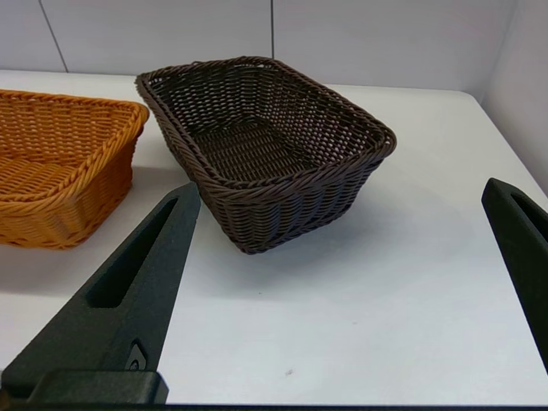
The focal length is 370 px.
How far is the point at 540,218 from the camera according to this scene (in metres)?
0.10

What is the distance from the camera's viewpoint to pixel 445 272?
0.36m

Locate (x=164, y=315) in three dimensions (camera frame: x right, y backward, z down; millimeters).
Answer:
(-28, -97, 28)

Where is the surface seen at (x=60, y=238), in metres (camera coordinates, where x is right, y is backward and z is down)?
(-0.206, -0.376, 0.033)

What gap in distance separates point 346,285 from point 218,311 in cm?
12.2

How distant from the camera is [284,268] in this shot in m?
0.37

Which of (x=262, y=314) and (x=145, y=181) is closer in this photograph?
(x=262, y=314)

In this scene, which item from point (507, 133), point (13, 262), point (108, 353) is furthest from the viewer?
point (507, 133)

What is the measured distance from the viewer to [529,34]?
0.55m

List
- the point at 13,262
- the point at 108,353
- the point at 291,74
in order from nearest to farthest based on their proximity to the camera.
the point at 108,353, the point at 13,262, the point at 291,74

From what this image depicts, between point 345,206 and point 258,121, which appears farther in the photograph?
point 258,121

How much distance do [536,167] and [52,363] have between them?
24.89 inches

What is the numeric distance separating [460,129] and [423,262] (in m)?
0.33

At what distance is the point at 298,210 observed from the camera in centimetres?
35.1

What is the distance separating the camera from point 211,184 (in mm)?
314

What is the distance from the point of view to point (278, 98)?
20.70 inches

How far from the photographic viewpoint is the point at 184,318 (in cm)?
33.1

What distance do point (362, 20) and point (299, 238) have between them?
1.467 feet

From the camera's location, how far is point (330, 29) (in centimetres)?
65.2

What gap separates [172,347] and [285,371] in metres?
0.10

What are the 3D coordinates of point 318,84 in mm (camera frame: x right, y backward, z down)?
(56, -456, -150)

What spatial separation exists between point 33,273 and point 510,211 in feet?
1.36
